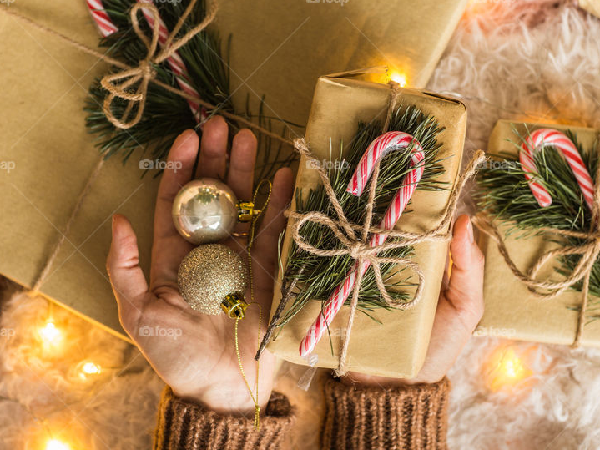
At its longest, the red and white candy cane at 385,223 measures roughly fourteen centimetres.
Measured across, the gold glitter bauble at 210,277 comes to four centimetres.
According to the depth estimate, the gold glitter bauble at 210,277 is forty-seven centimetres from the camera.
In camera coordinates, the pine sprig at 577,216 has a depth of fifty-one centimetres.
